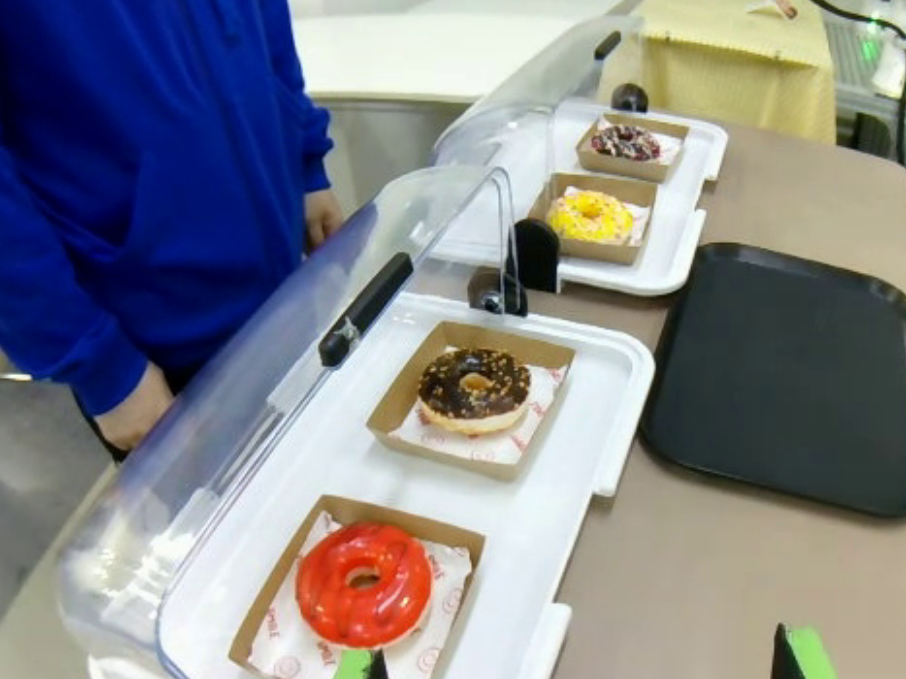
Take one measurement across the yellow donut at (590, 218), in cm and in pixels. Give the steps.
Actual span ≈ 9.1 cm
Edge pixels: (550, 210), (631, 222)
Apparent span = sqrt((631 - 550)^2 + (222 - 210)^2) = 82 px
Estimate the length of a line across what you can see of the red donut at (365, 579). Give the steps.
Actual span ≈ 9.0 cm
Edge pixels: (297, 585), (431, 585)
Apparent span = 431 - 297 = 134 px
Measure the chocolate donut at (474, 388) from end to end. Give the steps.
Actual span ≈ 9.0 cm
Edge pixels: (420, 391), (528, 391)
Apparent span = 528 - 420 = 108 px
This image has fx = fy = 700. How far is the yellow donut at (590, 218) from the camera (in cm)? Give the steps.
Depth = focal length * actual span / apparent span = 700 * 9.1 / 82 = 77.7 cm
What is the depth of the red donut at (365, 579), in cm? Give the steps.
Depth = focal length * actual span / apparent span = 700 * 9.0 / 134 = 47.0 cm
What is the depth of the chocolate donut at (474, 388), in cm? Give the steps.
Depth = focal length * actual span / apparent span = 700 * 9.0 / 108 = 58.3 cm
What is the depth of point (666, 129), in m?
0.945
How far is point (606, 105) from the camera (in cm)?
99.3
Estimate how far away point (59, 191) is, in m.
0.519
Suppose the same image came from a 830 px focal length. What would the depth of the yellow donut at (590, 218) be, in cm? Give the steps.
Depth = focal length * actual span / apparent span = 830 * 9.1 / 82 = 92.1 cm
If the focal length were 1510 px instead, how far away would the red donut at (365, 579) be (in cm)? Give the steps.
Depth = focal length * actual span / apparent span = 1510 * 9.0 / 134 = 101.4 cm
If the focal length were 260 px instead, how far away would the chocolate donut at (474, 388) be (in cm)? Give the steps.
Depth = focal length * actual span / apparent span = 260 * 9.0 / 108 = 21.7 cm
